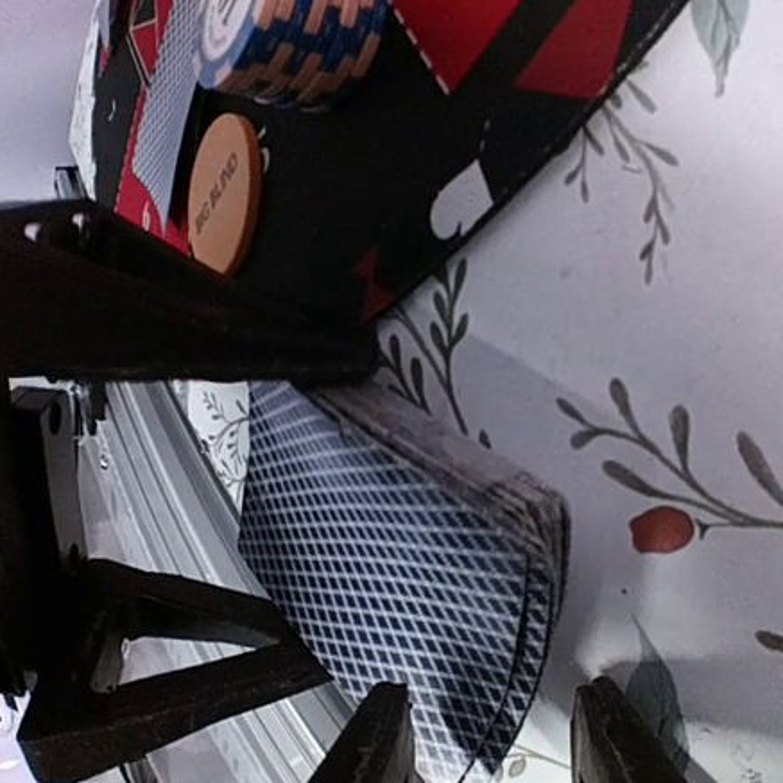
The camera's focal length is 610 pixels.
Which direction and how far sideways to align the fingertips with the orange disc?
7.3 cm left
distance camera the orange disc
approximately 15.3 cm
